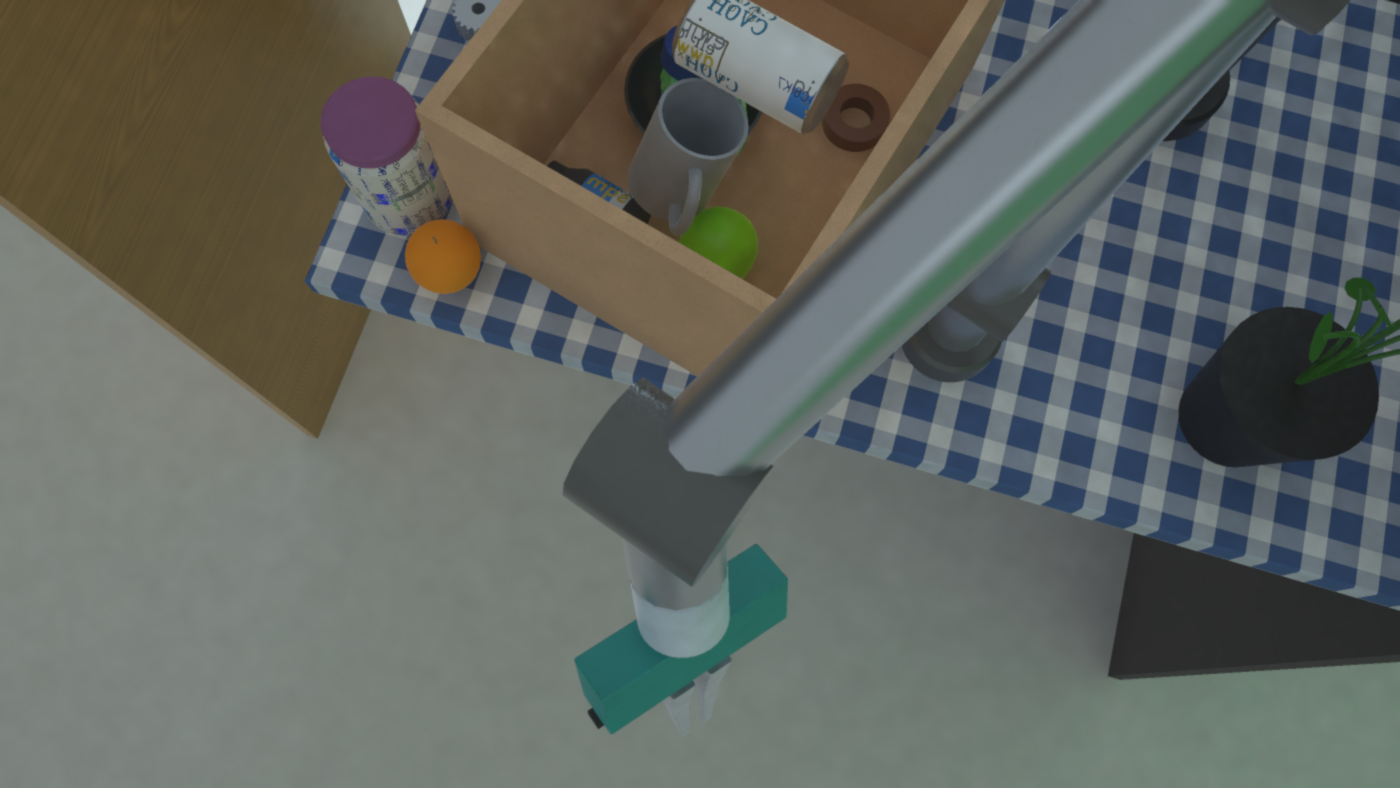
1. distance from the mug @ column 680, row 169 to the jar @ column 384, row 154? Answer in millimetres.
230
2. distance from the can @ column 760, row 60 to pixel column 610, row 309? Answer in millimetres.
241
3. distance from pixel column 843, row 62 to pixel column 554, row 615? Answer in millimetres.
1147
